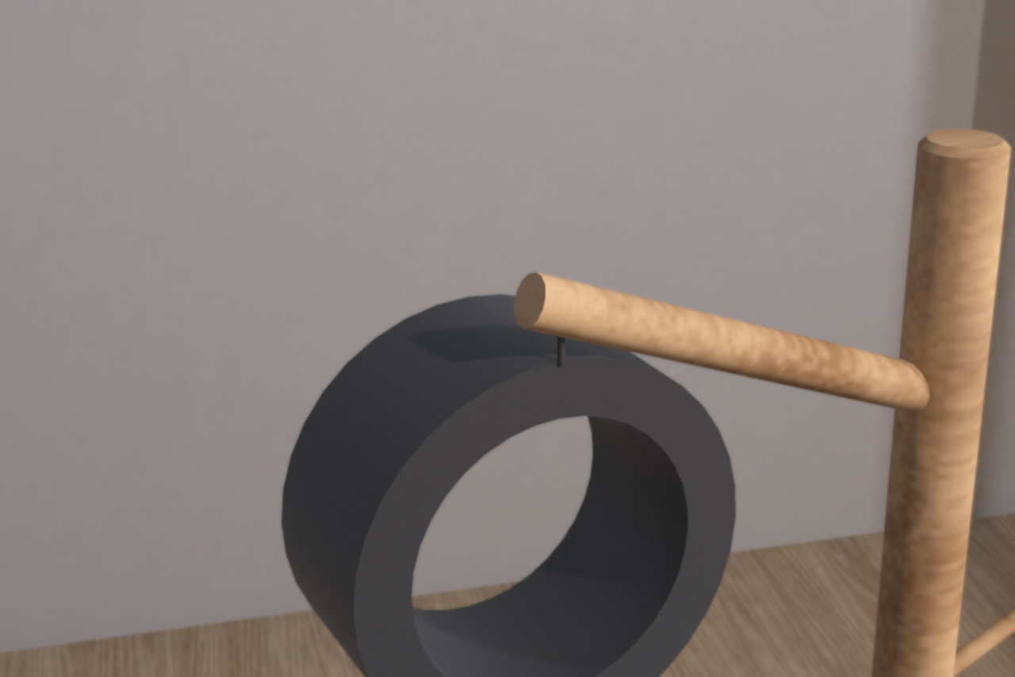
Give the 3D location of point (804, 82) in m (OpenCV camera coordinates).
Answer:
(0.487, -0.420, 2.670)

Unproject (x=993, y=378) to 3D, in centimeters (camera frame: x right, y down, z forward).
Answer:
(89.0, 7.3, 297.8)

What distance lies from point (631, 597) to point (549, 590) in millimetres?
29

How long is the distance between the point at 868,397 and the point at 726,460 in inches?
1.61

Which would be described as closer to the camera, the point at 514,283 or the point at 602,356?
the point at 602,356

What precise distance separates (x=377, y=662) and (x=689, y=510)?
8.7 centimetres

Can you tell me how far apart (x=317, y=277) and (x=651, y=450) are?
7.256 ft

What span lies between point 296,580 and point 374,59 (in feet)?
6.99

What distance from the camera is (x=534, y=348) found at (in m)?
0.38

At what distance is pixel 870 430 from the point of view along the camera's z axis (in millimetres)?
2955

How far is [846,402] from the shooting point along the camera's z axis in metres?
2.92

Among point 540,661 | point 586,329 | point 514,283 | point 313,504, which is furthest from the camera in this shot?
point 514,283

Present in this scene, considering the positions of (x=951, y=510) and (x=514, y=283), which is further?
(x=514, y=283)

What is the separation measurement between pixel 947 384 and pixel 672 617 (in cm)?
9.3

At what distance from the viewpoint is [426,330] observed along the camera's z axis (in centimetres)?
39.8

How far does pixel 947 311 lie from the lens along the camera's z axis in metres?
0.41

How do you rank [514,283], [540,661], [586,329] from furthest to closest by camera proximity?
[514,283] → [540,661] → [586,329]

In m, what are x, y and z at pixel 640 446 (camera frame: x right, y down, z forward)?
(0.034, 0.028, 0.417)

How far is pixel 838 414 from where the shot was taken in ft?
9.60

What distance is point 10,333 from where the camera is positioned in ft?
8.22

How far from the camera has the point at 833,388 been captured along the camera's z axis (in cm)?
40.7

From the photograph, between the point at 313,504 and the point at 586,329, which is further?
the point at 313,504

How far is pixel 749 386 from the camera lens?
2.86 meters
